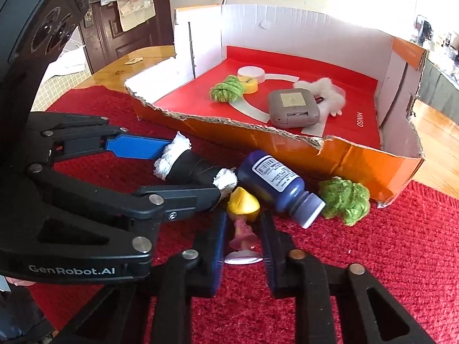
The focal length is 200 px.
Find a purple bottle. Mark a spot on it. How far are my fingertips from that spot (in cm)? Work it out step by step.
Where the fingertips would meet: at (244, 220), depth ≈ 12.9 cm
Purple bottle: at (265, 176), depth ≈ 11.9 cm
Forward = object depth - fingertip depth = 11.9 - 12.9 = -1.0 cm
Right of the fingertips ≈ 1.3 cm
Down from the fingertips ≈ -3.0 cm
Straight-line distance = √(forward² + right² + down²) = √((-1.0)² + 1.3² + (-3.0)²) = 3.4 cm
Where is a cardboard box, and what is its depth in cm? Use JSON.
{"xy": [379, 68], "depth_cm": 20.8}
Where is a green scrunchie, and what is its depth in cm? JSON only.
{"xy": [345, 198], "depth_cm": 10.9}
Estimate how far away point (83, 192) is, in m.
0.06
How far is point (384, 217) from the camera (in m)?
0.12
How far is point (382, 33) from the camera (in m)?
0.17
